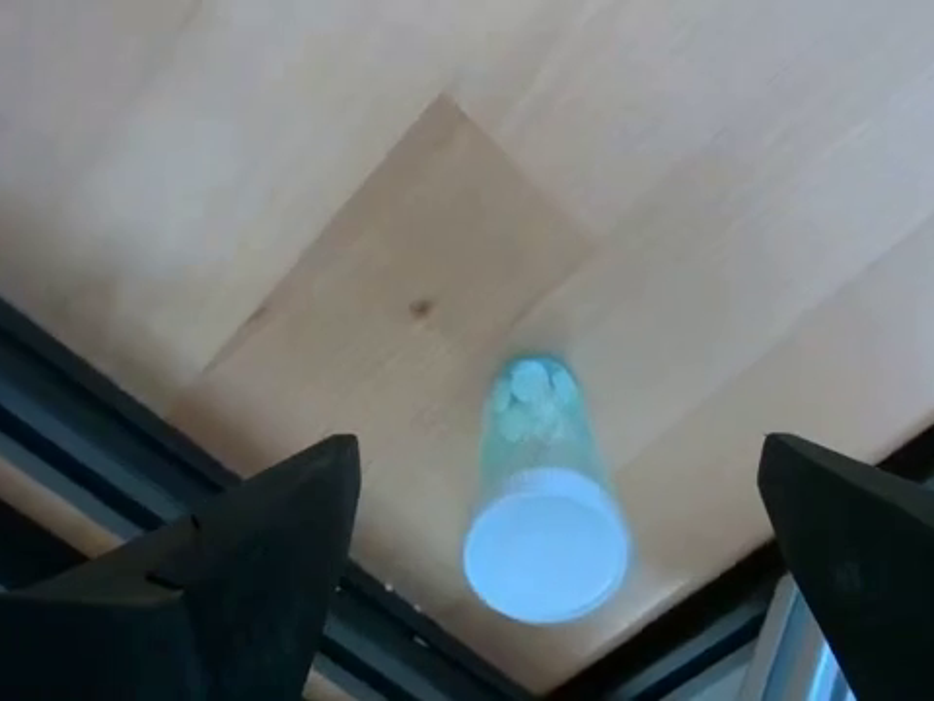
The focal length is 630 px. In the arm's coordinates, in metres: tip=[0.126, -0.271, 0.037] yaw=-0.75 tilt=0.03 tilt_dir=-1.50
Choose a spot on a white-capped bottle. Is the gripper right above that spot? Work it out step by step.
White-capped bottle: at (541, 522)
Going straight down, the gripper lands at: (550, 466)
Gap right in the picture ~ -0.002 m
Gap up in the picture ~ -0.001 m
Picture right, in the arm's axes = (cos(yaw), sin(yaw)) = (cos(-0.75), sin(-0.75)) = (0.732, -0.682)
Picture up, in the arm's axes = (-sin(yaw), cos(yaw)) = (0.682, 0.732)
Move = gap right * picture right + gap up * picture up = -0.002 * (0.732, -0.682) + (-0.001) * (0.682, 0.732) = (-0.002, 0.001) m
Goal = tip + move = (0.126, -0.271) + (-0.002, 0.001) = (0.124, -0.270) m
Length of the move = sqrt((-0.002)**2 + 0.001**2) = 0.002 m
Lined up (within 0.02 m)? 0.002 < 0.02, so yes
